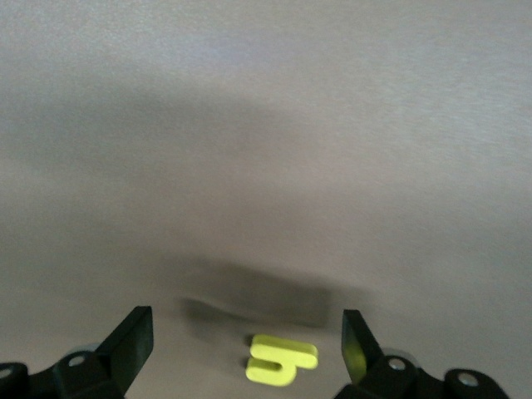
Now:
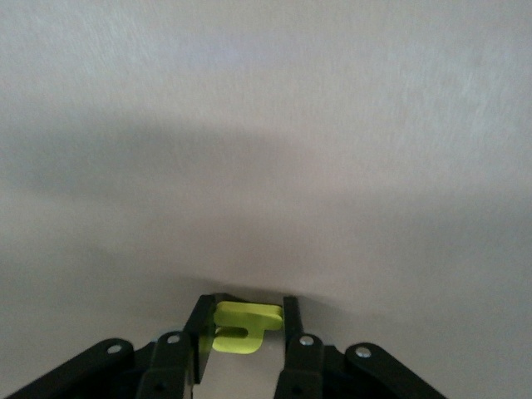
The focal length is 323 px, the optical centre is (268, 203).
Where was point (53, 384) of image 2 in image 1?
on the gripper
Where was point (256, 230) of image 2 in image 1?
[304, 262]
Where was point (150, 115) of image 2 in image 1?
[213, 140]
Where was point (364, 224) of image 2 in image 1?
[411, 266]
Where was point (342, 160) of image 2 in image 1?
[399, 205]
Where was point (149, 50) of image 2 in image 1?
[220, 77]
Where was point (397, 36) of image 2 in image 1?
[473, 92]
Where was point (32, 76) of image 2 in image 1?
[97, 89]
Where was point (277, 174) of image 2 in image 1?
[333, 211]
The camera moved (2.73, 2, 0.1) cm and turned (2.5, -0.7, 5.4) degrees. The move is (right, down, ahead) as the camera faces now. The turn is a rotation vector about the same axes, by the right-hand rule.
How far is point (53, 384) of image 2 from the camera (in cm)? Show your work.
Match in image 1: it moves with the camera, so can't triangulate
Depth ~ 9.1 cm
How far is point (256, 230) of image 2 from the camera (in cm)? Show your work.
Match in image 1: (304, 262)
Lens distortion: small
Without the rotation = (304, 262) rotated by (-2.5, 0.7, -5.4) degrees = (314, 273)
Disparity in x = 314 - 256 = 58 px
Pixels from centre = 314 - 268 = 46 px
Depth = (focal length * move right - pixels from centre * move ahead) / disparity = (323 * 2.73 - 46 * 0.1) / 58 = (881.79 - 4.6) / 58 = 877.19 / 58 = 15.1 cm
